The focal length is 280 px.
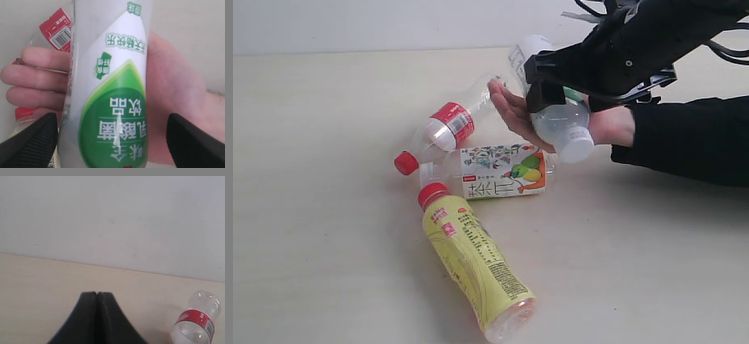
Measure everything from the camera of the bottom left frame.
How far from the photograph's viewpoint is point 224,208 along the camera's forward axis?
66.5 centimetres

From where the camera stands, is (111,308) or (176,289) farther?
(176,289)

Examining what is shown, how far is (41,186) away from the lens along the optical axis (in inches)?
23.25

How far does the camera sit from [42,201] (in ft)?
1.999

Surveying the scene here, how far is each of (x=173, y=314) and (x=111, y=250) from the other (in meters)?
0.216

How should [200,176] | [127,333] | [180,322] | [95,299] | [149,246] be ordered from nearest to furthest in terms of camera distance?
[127,333], [95,299], [180,322], [200,176], [149,246]

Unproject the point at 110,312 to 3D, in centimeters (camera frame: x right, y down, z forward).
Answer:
(-0.1, 1.8, 9.8)

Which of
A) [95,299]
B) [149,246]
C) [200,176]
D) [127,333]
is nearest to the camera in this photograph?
[127,333]

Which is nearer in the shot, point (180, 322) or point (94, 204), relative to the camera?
point (180, 322)

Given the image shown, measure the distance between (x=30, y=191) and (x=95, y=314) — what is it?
1.818ft

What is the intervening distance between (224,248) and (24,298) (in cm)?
50.4

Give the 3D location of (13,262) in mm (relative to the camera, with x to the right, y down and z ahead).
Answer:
(-233, 7, 644)

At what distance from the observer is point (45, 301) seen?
53.1cm

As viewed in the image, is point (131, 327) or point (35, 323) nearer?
point (131, 327)

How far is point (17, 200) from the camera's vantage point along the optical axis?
60.2cm

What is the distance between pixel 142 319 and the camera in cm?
54.2

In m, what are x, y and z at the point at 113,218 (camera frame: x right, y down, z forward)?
(0.001, -0.098, 0.649)

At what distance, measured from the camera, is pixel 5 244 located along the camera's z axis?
657 mm

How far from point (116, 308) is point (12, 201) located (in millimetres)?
569

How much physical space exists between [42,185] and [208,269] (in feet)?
1.566

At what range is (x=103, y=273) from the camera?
68.8 cm

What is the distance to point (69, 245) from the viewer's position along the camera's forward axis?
2.218 feet

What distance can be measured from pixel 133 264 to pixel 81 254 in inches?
5.52
